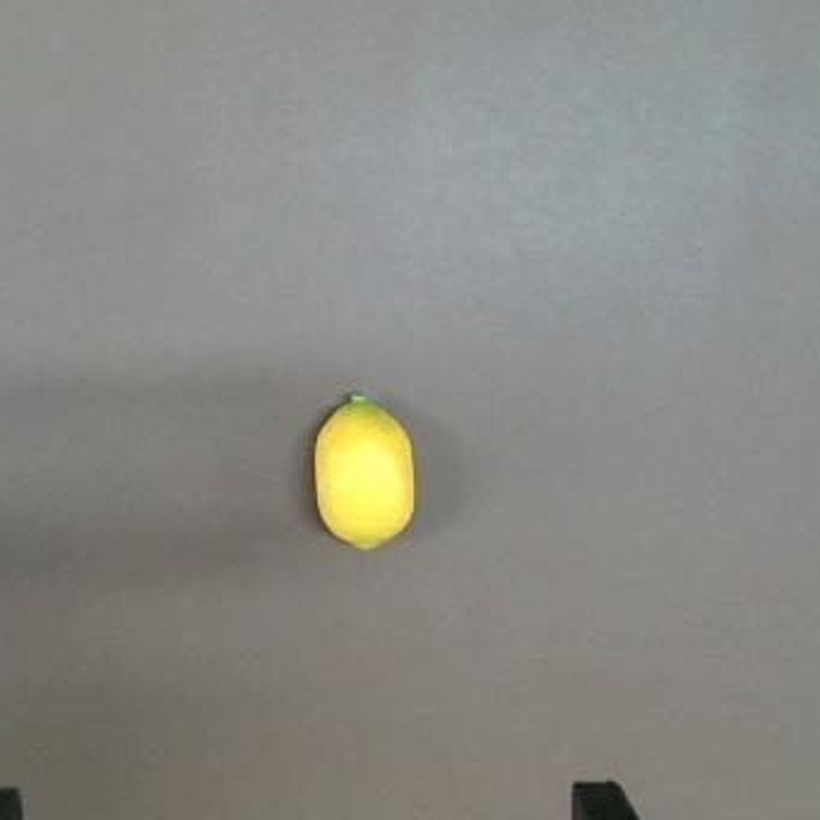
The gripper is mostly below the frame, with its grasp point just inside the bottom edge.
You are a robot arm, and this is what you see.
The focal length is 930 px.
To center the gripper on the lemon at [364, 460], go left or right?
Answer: Right.
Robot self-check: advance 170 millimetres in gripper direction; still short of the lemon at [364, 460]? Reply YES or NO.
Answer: YES.
